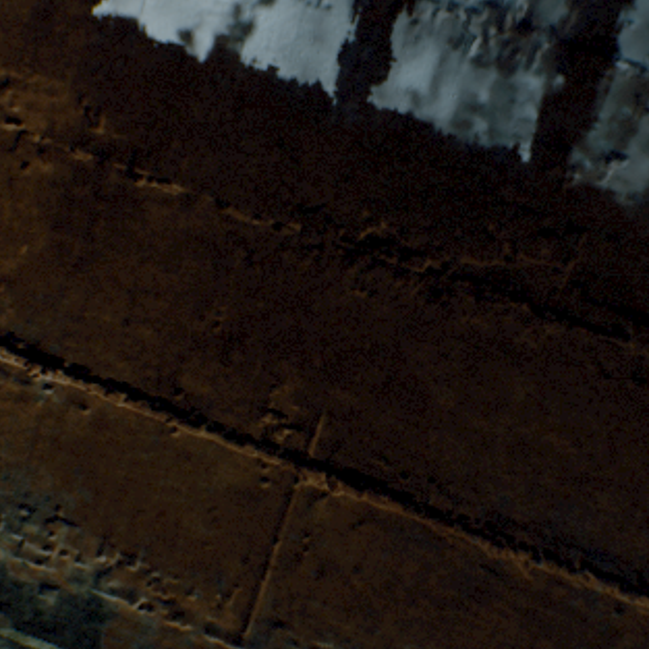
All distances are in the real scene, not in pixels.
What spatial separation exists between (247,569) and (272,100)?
2.22 ft

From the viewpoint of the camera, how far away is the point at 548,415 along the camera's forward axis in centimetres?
88

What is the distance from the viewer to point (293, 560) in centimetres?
100

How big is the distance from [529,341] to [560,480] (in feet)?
0.66

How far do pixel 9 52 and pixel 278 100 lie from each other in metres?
0.38

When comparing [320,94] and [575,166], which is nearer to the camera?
[575,166]

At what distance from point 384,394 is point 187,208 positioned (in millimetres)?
376

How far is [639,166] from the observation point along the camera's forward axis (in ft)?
2.61

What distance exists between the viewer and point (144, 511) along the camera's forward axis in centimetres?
104

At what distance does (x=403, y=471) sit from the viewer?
938mm

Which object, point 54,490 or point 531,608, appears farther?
point 54,490

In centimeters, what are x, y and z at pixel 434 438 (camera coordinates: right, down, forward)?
(16, 16, 92)

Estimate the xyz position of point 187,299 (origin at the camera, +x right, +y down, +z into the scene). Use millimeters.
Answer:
(-188, -36, 966)

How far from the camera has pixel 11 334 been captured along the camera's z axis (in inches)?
40.8

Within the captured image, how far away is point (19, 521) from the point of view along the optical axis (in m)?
1.09

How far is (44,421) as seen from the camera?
3.45 ft

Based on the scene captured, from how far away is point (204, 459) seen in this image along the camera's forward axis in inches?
39.5

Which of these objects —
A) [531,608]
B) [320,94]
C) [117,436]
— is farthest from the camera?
[117,436]

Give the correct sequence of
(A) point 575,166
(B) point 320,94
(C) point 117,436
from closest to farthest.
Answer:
(A) point 575,166
(B) point 320,94
(C) point 117,436

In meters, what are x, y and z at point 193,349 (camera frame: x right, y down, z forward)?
(-0.18, 0.04, 0.98)

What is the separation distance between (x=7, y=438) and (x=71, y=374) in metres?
0.15

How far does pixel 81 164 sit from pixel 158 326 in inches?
9.7
